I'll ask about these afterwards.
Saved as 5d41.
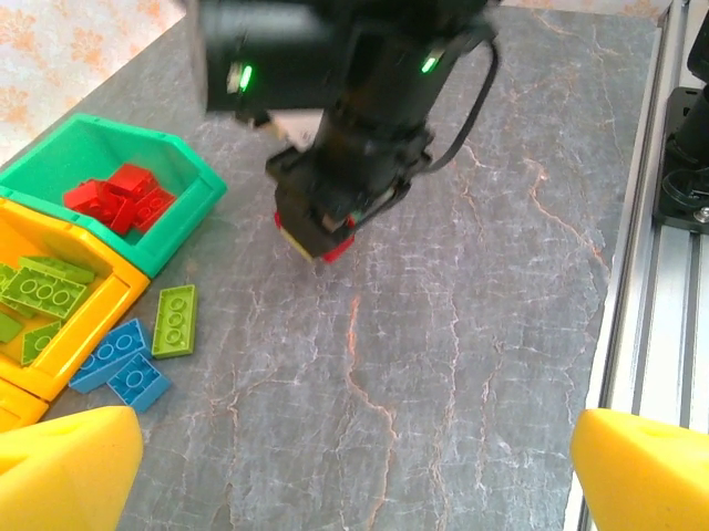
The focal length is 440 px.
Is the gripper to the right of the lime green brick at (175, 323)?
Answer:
yes
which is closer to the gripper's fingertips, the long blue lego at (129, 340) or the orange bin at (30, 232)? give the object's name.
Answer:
the long blue lego
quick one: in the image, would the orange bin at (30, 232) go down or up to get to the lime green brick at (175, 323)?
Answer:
down
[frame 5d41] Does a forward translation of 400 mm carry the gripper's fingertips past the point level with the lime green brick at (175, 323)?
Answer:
yes
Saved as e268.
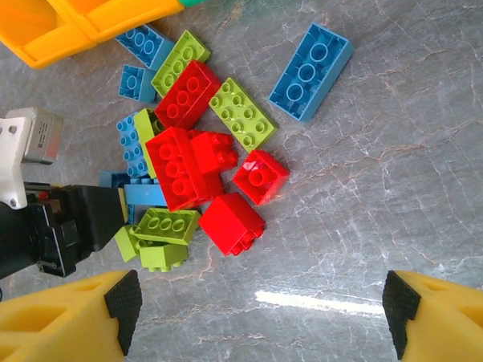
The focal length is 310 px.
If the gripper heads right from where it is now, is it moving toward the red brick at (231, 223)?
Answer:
no
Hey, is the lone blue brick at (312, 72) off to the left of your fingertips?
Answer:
no
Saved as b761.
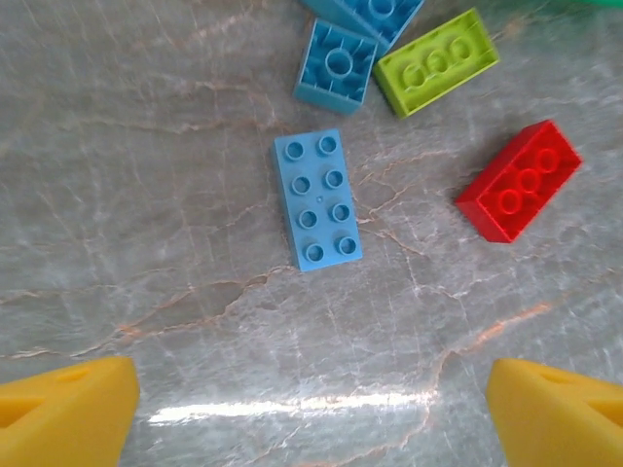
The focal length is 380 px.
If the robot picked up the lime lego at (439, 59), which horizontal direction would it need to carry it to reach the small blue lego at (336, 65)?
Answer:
left
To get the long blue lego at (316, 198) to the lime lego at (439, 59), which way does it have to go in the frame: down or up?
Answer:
up
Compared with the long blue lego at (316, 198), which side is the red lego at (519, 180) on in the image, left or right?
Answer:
right
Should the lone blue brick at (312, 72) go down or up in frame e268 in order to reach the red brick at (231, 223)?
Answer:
down
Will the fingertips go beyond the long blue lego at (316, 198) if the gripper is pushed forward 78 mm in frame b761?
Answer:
no
